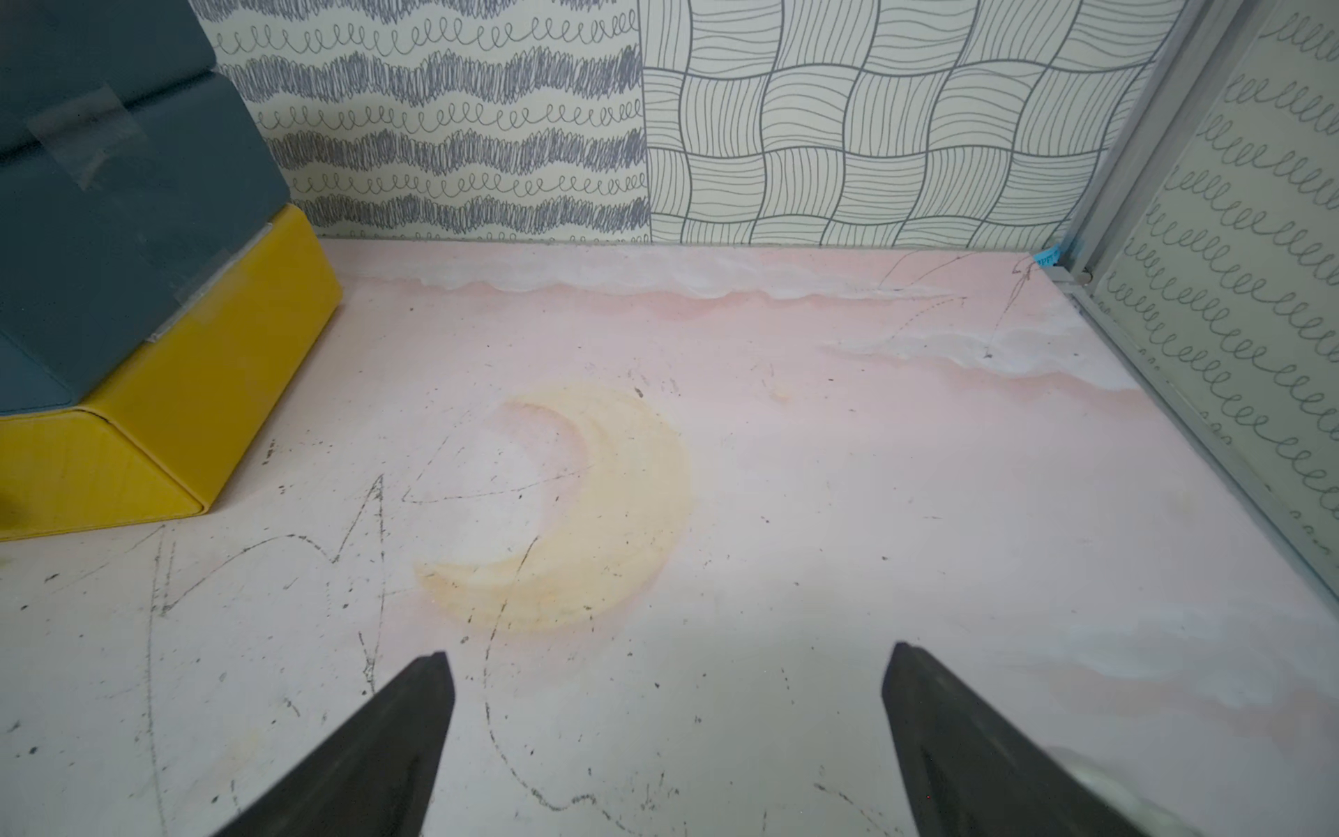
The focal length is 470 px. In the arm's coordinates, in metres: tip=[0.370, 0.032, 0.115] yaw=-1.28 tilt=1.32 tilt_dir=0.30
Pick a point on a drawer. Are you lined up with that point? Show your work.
Drawer: pixel (130, 217)
Spot straight below the gripper: (671, 802)
Error right in the image ≈ -0.252 m
Error up in the image ≈ 0.179 m
Image right, in the arm's axes = (cos(yaw), sin(yaw)) = (cos(-1.28), sin(-1.28)) = (0.287, -0.958)
Image up, in the arm's axes = (-sin(yaw), cos(yaw)) = (0.958, 0.287)
Move = error right · image right + error up · image up = -0.252 · (0.287, -0.958) + 0.179 · (0.958, 0.287) = (0.099, 0.293) m
Goal = tip + move = (0.370, 0.032) + (0.099, 0.293) = (0.469, 0.325) m
Distance to move = √(0.099² + 0.293²) = 0.309 m
Lined up (within 0.02 m)? 0.309 ≥ 0.02, so no
